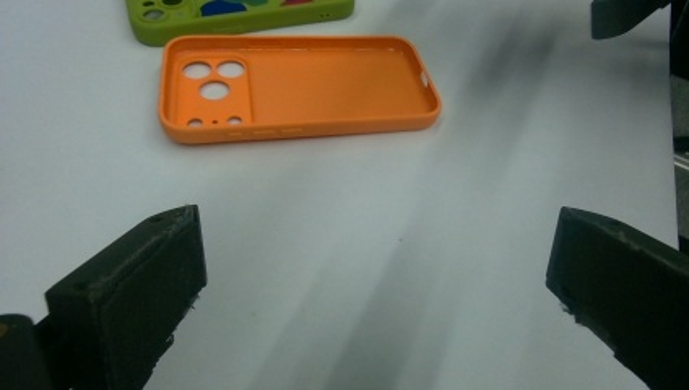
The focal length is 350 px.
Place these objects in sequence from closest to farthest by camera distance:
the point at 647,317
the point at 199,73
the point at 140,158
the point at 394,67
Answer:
the point at 647,317
the point at 140,158
the point at 199,73
the point at 394,67

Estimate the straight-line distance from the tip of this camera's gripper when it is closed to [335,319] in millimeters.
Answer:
55

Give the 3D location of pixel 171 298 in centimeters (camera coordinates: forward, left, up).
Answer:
(7.5, 3.7, -2.2)

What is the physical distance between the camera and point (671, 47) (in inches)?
11.32

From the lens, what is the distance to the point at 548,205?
0.19 meters

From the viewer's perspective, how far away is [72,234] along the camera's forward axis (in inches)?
5.95

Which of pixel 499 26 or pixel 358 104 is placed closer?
pixel 358 104

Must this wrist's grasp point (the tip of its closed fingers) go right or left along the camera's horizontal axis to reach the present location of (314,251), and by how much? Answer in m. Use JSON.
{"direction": "left", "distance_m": 0.023}

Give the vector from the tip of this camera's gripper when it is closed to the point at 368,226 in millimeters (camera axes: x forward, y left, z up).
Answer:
(55, -2, -7)

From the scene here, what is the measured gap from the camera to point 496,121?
0.22m

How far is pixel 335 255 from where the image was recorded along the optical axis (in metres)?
0.16

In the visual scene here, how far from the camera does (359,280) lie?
15.5cm

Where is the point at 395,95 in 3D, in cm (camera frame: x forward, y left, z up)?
(21.7, -3.1, 6.2)

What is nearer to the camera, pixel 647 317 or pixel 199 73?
pixel 647 317

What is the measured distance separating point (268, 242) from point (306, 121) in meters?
0.07

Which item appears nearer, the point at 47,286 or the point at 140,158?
the point at 47,286

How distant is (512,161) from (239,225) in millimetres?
153

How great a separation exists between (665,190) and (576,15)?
6.80 inches

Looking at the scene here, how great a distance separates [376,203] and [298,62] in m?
0.11

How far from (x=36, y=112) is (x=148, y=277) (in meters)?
0.18

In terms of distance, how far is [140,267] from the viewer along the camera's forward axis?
65mm

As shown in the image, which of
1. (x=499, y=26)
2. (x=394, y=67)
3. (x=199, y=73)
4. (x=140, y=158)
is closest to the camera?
(x=140, y=158)

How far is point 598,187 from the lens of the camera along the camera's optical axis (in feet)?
0.65

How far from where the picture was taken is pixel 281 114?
0.651 feet

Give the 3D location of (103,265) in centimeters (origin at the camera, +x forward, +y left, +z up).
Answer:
(6.2, 4.3, -1.2)

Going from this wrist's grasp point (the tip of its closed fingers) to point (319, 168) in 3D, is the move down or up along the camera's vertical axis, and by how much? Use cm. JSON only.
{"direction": "up", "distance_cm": 2.2}

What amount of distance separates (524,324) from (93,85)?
0.831 feet
